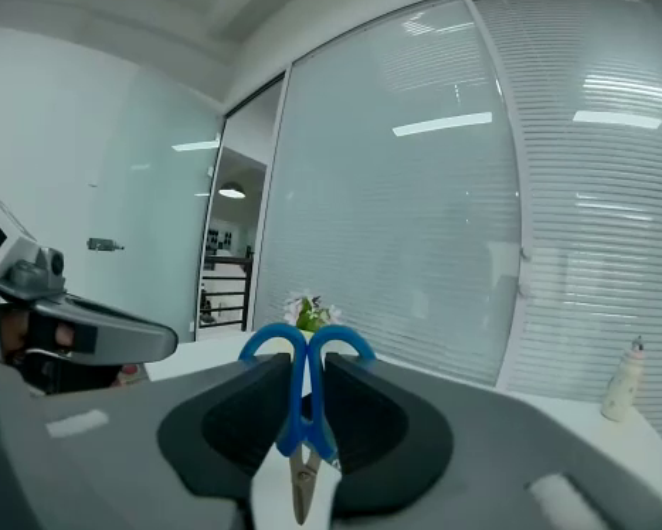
Assess if the spot at pixel [214, 60] is at a larger distance from the camera than the spot at pixel [369, 313]. Yep.
Depth estimate for the spot at pixel [211, 329], please. I need it in m. Roughly is fine. 2.4 m.
Is the spot at pixel [494, 221] more in the foreground than the spot at pixel [287, 152]? Yep.
From where this photo was taken, how far away is the spot at pixel [153, 240]? I need it in m. Roughly is fine. 1.3 m.
Give me the range from the camera to the spot at pixel [247, 61]. I need it in m. Roughly is fine. 1.5 m.
